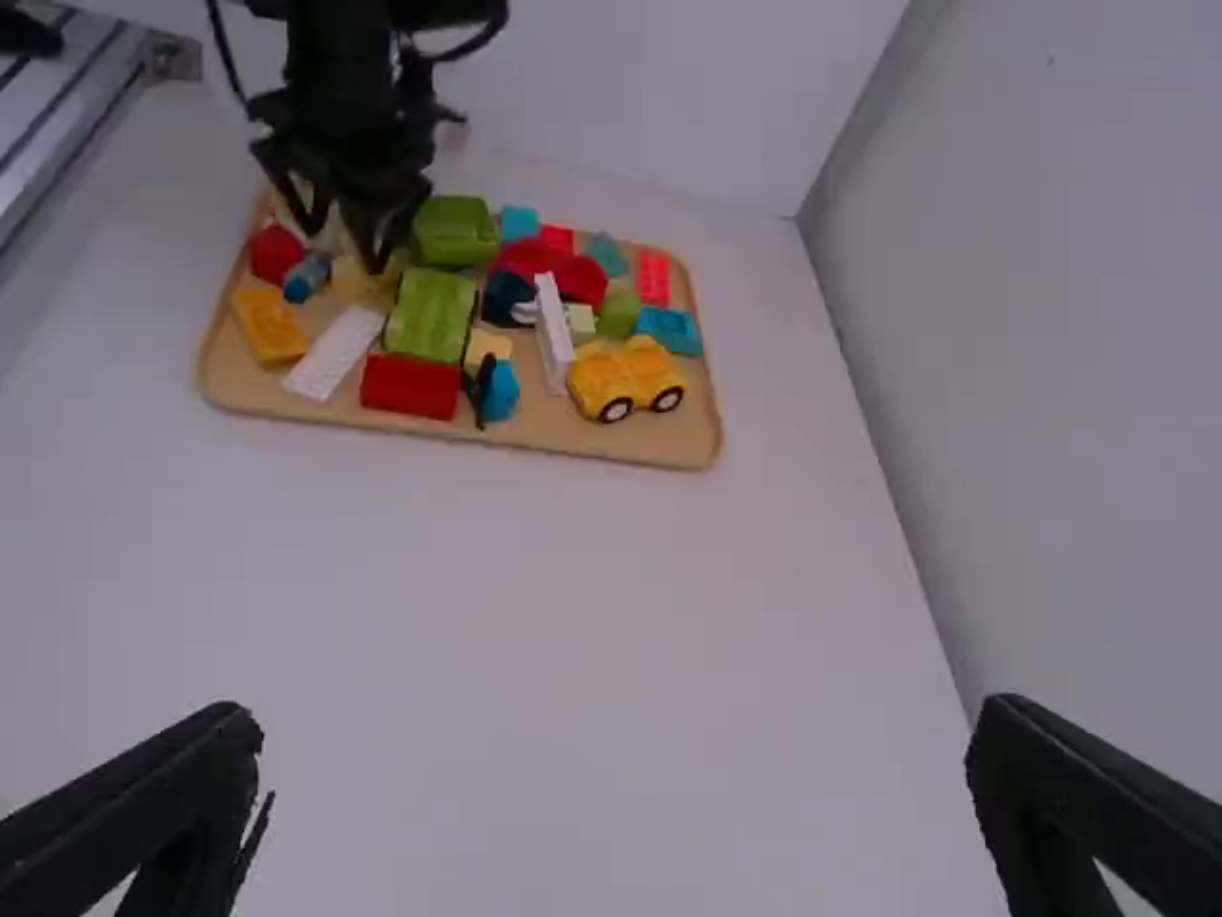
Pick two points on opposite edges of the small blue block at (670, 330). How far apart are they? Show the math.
True size ≈ 5.6 cm
Endpoints: (636, 324), (700, 337)
Size in the image = √((700 - 636)² + (337 - 324)²) = 65 px
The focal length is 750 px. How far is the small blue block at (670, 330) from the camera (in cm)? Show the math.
Distance = focal length · true size / size in the image = 750 · 5.6 / 65 = 64.6 cm
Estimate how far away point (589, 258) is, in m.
0.65
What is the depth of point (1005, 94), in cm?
58.3
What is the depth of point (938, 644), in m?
0.54
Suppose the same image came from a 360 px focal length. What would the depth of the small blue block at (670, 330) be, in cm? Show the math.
Distance = focal length · true size / size in the image = 360 · 5.6 / 65 = 31.0 cm
